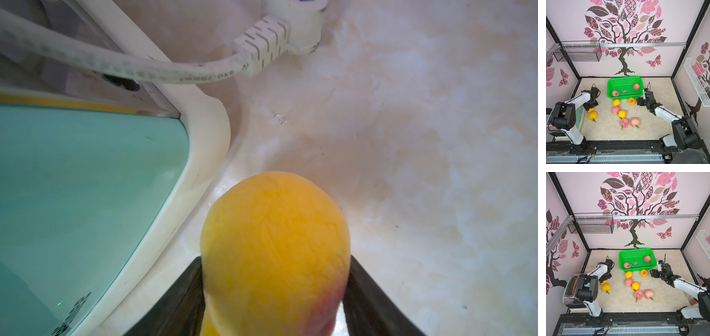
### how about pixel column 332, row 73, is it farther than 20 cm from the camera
No.

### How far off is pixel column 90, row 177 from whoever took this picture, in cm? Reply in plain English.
About 6.7 cm from the camera.

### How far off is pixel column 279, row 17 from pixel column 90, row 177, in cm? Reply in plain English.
The distance is about 10.0 cm.

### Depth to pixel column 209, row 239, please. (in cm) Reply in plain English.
8.0 cm.

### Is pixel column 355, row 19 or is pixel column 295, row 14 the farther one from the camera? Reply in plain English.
I'd go with pixel column 355, row 19.

